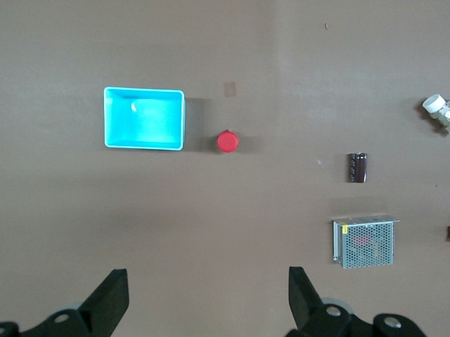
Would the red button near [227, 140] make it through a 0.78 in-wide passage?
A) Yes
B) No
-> B) No
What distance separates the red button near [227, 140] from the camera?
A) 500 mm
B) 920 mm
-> A) 500 mm
